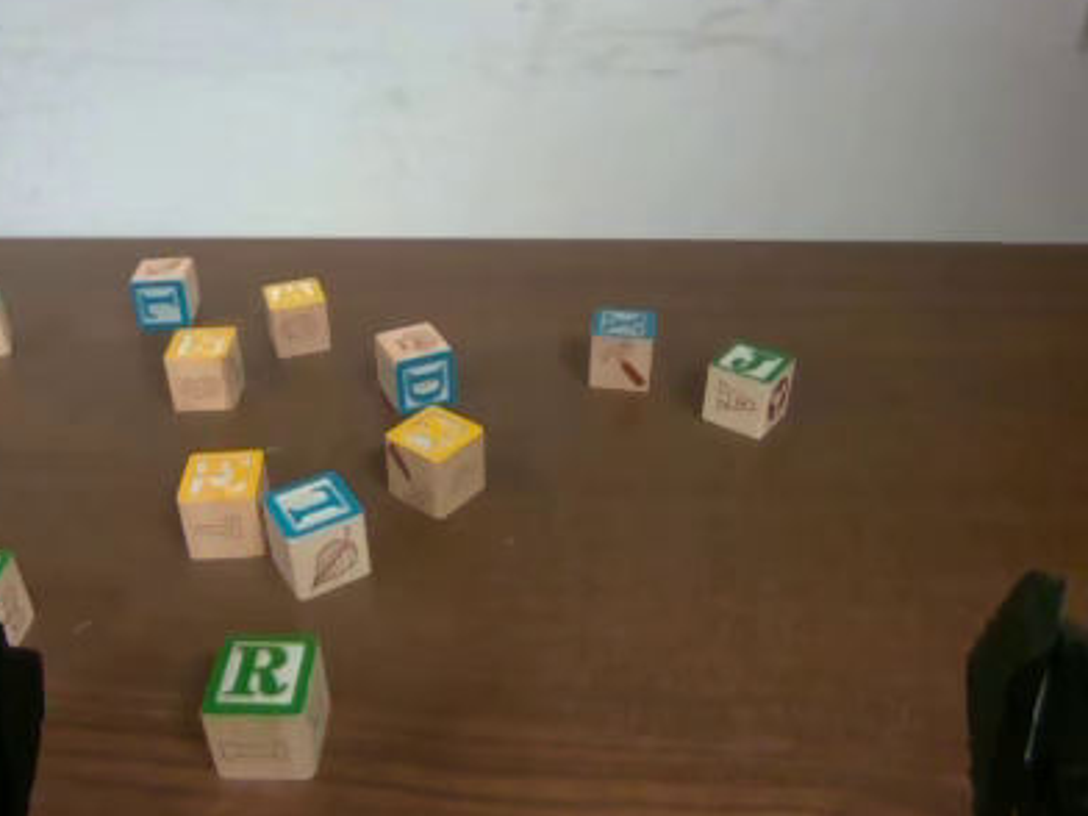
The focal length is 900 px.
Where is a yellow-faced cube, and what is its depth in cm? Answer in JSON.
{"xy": [434, 445], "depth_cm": 36.8}
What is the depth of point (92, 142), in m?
0.617
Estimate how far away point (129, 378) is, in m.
0.481
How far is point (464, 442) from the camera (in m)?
0.370
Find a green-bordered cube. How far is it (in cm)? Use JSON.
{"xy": [262, 711], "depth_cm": 25.7}
